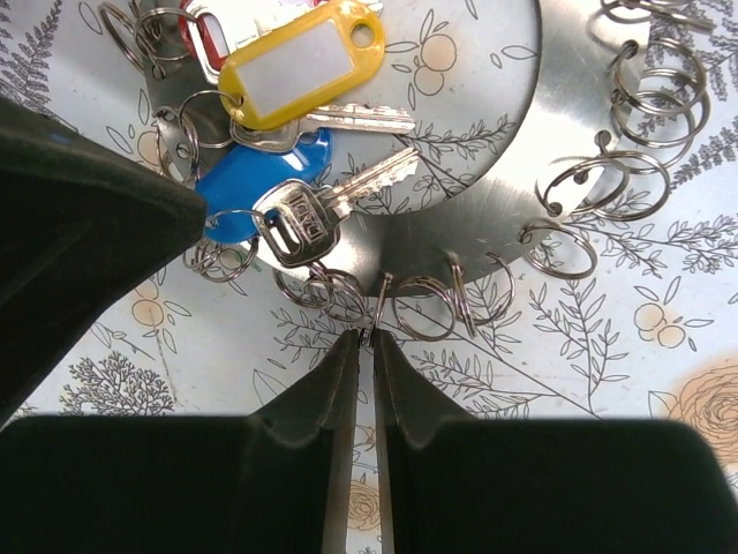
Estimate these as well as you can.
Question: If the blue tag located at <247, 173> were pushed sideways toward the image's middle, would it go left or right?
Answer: right

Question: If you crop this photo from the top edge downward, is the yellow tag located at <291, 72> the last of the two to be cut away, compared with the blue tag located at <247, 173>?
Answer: no

